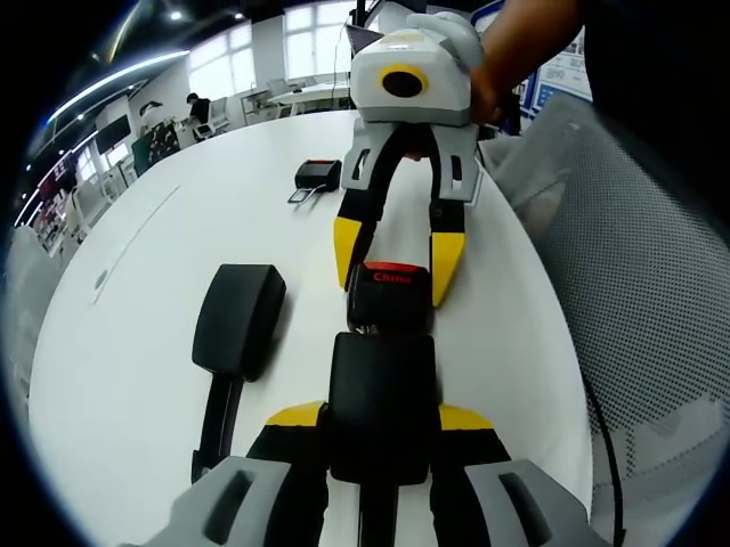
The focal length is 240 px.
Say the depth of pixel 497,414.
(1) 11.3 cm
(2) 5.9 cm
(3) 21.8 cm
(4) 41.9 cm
(1)
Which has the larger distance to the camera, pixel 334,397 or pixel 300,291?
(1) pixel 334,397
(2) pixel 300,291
(2)
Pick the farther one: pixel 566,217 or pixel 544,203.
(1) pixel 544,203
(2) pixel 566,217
(1)
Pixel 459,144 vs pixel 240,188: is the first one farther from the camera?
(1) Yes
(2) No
(2)
